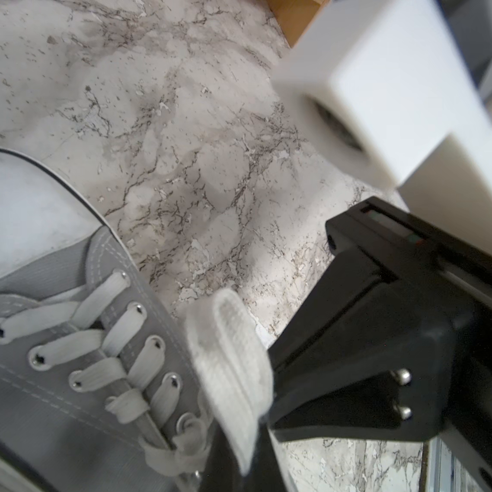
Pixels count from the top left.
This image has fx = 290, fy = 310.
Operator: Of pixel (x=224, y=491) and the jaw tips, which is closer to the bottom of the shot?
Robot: pixel (x=224, y=491)
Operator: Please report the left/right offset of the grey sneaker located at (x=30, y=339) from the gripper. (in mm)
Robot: 77 to the left
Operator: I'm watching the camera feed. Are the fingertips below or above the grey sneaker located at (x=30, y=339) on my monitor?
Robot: below
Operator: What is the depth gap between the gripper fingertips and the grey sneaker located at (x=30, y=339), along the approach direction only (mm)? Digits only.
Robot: 22
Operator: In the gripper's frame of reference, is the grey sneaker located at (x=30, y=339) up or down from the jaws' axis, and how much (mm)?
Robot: 16 up
